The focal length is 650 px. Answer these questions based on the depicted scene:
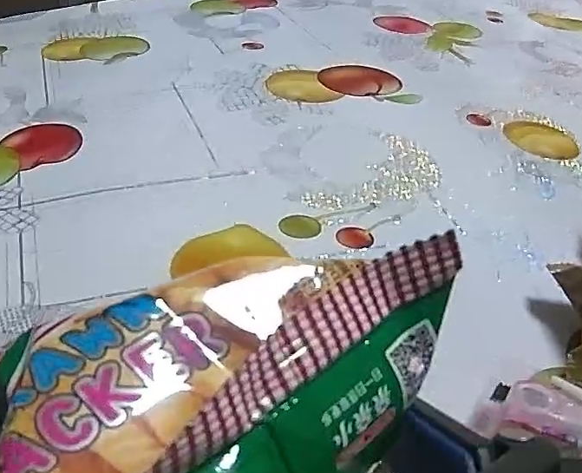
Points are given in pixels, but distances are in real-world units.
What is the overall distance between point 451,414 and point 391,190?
13.9cm

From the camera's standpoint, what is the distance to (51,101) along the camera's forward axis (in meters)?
0.392

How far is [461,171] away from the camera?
0.343m

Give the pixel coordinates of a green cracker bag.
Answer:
(202, 404)

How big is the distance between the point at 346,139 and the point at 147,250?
5.78 inches

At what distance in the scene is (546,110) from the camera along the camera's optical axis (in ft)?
1.383

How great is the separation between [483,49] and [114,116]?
321mm

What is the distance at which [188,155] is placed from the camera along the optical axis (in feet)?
1.104

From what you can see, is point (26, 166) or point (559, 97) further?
point (559, 97)

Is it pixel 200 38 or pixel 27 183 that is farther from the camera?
pixel 200 38

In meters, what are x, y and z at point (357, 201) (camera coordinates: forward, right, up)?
(0.311, 0.033, 0.017)

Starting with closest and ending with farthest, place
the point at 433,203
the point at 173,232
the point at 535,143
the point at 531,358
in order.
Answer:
1. the point at 531,358
2. the point at 173,232
3. the point at 433,203
4. the point at 535,143

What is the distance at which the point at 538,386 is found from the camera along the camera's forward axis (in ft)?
0.707

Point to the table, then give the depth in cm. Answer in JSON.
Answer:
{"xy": [151, 111], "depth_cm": 38.1}

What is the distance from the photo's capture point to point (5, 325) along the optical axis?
22.4 cm

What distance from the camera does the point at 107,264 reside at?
0.260m

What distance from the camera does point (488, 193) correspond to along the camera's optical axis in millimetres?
325

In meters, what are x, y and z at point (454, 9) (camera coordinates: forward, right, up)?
(0.618, 0.175, 0.229)

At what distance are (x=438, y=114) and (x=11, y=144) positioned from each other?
263mm
